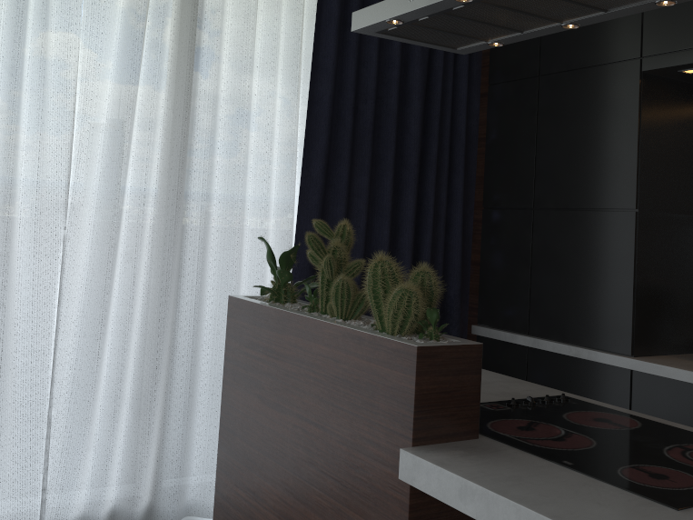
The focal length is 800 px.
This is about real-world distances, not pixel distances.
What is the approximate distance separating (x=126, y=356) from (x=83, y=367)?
16 cm

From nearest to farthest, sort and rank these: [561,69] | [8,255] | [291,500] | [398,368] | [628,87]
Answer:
[398,368] → [291,500] → [8,255] → [628,87] → [561,69]

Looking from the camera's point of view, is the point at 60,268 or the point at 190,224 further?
the point at 190,224

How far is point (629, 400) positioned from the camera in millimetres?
3093

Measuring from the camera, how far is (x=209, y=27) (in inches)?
128

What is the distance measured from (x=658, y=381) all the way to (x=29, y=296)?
2309mm

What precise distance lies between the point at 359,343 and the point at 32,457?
1.70 meters

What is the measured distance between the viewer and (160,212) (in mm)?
3211

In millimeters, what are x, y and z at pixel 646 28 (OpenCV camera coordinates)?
(1174, -900, 3008)

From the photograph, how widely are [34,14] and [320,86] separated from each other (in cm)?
116

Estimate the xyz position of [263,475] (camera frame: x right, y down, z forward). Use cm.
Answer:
(-22, 59, 231)

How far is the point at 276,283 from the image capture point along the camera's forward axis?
243cm

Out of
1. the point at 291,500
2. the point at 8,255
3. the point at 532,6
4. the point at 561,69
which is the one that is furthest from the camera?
the point at 561,69

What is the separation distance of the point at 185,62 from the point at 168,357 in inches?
46.0

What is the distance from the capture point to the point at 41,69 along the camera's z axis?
291cm

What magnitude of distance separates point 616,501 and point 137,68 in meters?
2.35

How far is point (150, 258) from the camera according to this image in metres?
3.22

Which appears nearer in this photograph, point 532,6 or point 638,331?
point 532,6

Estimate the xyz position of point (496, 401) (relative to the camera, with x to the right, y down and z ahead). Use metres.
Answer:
(0.40, 0.37, 2.16)

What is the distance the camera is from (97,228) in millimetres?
3096

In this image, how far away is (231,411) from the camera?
8.28 feet

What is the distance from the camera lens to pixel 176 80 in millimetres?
3190

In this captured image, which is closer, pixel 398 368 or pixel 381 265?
pixel 398 368
